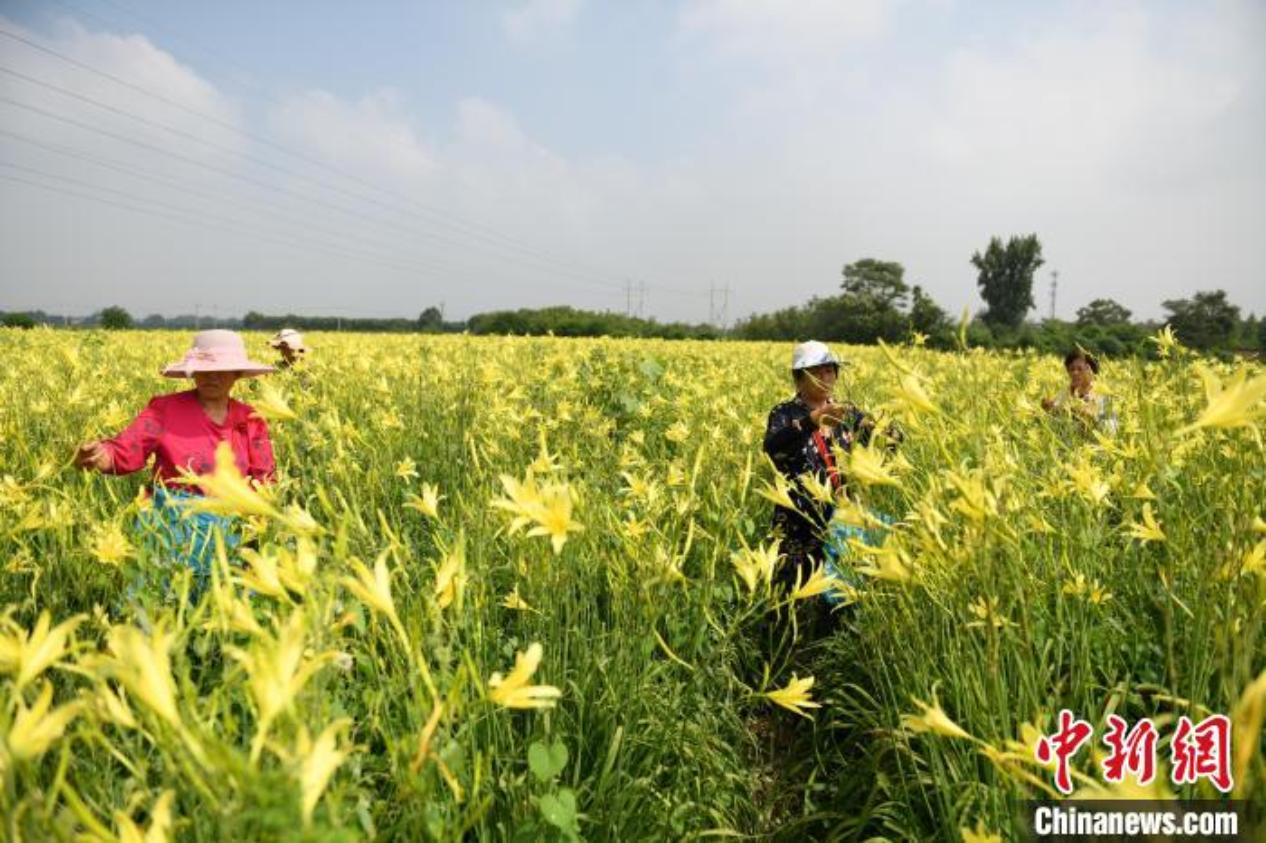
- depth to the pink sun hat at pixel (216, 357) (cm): 272.6
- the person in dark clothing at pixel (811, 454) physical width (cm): 47.0
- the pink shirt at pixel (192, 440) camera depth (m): 2.675
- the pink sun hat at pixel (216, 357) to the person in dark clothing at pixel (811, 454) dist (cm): 208.3
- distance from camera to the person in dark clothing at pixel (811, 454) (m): 2.892
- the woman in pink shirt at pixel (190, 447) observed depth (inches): 104.6
